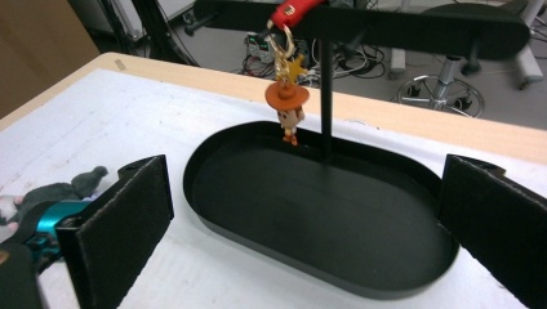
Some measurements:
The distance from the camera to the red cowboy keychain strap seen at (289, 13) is 8.0 in.
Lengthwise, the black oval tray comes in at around 11.7 in.
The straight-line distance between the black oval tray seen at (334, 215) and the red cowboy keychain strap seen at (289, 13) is 8.0 in.
